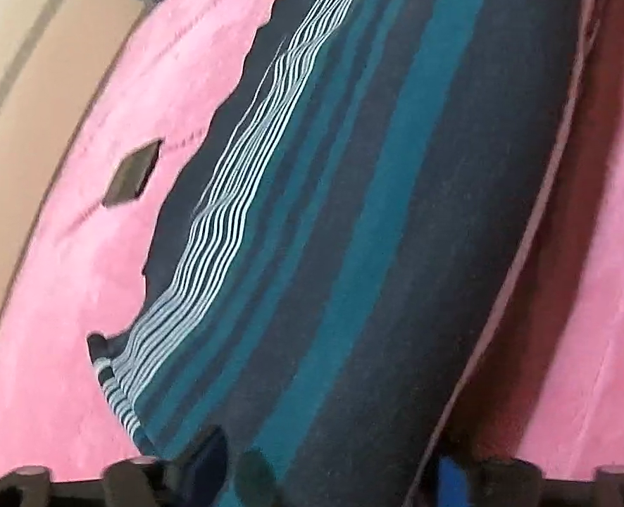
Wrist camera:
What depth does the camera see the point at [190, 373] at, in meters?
0.238 m
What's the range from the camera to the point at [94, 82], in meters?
1.716 m
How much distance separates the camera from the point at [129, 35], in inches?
68.4 in
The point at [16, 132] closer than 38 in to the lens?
no
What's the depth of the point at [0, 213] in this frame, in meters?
1.643 m
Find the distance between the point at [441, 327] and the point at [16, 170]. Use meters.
1.887 m
